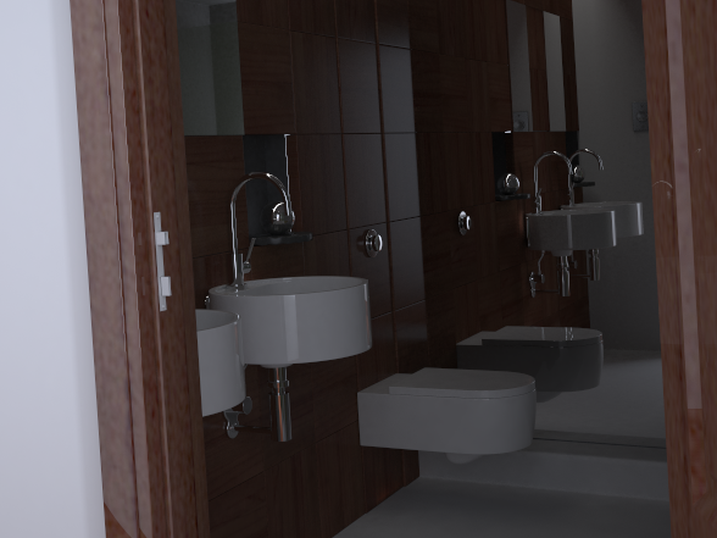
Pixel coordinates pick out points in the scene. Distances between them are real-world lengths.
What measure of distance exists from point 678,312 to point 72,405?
35.4 inches

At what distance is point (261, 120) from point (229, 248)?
0.41 metres

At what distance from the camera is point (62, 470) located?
1607 mm

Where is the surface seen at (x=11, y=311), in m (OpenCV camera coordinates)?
(-0.53, 0.07, 1.62)

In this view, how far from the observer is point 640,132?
3770 mm

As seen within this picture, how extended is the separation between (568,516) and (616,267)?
2.84ft

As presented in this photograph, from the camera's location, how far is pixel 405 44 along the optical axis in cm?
404

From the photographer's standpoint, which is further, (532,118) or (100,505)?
(532,118)

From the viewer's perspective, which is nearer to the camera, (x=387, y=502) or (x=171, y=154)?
(x=171, y=154)

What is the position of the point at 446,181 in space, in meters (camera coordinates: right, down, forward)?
(0.33, -0.33, 4.09)

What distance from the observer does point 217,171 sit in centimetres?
289

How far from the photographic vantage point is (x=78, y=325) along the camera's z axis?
156cm

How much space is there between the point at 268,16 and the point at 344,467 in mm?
1462

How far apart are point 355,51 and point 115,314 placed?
2.36m

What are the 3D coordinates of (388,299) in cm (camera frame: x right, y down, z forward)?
(10, 11, 388)

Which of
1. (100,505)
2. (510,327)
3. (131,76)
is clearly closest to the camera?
(131,76)

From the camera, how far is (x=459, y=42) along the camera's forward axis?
4001 mm

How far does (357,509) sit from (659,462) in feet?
3.29

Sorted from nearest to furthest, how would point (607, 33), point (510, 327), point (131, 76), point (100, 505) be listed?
point (131, 76)
point (100, 505)
point (607, 33)
point (510, 327)

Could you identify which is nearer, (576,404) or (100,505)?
(100,505)

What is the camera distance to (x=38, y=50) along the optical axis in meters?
1.54

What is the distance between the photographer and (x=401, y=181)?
399 cm

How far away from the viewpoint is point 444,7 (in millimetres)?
4009
